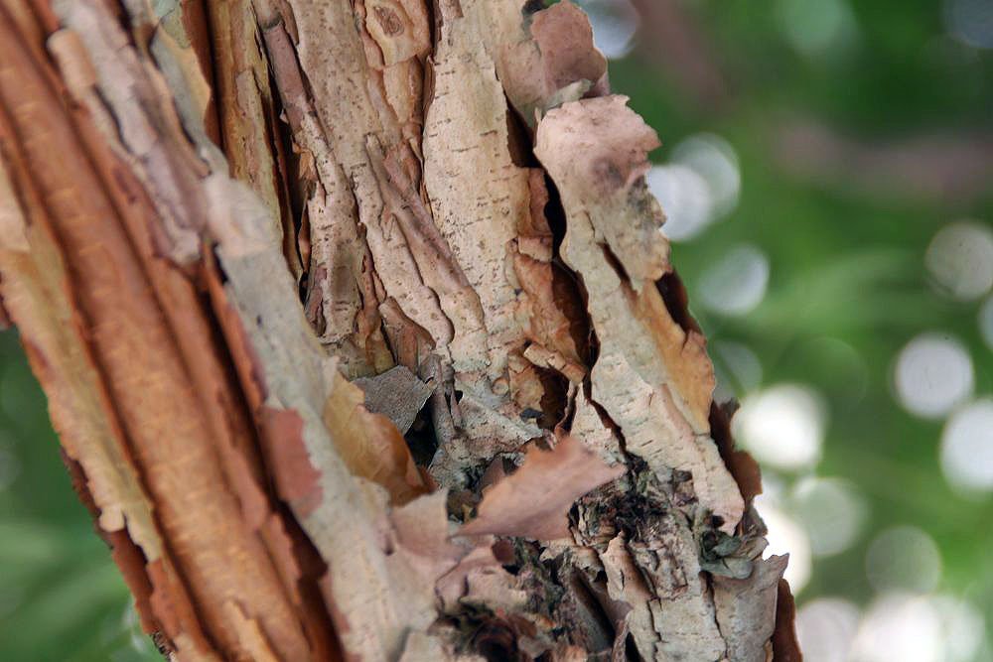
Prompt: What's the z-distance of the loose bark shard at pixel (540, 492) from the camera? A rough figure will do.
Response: 41 centimeters

